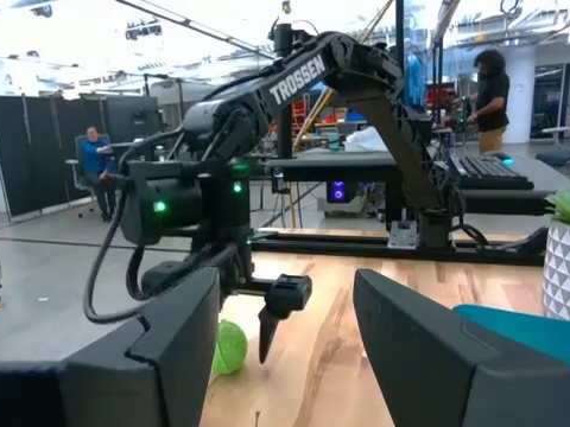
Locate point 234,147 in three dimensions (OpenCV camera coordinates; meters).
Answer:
(-0.048, -0.062, 0.360)

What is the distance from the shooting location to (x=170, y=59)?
5007 mm

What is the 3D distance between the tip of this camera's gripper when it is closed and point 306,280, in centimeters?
29.0

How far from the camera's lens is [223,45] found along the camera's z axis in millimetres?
5016

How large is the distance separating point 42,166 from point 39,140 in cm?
30.6

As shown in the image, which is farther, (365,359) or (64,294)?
(64,294)

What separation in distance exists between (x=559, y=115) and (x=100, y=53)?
5726 mm

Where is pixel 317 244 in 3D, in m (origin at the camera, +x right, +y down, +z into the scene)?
(0.065, 0.065, 0.803)

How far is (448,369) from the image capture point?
6.6 cm

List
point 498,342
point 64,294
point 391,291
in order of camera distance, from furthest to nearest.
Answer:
point 64,294, point 391,291, point 498,342

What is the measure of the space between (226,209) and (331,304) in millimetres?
284

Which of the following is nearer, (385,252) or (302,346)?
(302,346)

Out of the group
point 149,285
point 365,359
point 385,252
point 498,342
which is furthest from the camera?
point 385,252

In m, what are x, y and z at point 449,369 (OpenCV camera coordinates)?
(0.027, 0.026, 0.065)

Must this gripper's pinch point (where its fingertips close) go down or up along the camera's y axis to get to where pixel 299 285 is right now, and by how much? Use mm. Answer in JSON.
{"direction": "down", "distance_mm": 51}

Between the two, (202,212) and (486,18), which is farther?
(486,18)

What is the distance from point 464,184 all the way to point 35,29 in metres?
5.410

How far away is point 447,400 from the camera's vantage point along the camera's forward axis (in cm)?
6.6

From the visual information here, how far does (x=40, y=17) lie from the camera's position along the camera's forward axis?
14.587 feet

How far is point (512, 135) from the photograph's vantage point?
15.967 feet

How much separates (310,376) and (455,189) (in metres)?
0.431

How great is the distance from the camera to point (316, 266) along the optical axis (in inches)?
28.45

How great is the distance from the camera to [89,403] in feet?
0.122

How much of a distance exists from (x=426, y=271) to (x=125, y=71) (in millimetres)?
5241

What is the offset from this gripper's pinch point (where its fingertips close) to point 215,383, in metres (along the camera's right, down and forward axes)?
(-0.077, 0.166, 0.303)

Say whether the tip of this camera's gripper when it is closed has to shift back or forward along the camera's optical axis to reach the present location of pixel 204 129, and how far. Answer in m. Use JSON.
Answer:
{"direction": "forward", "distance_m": 0.241}

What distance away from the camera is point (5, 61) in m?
4.354
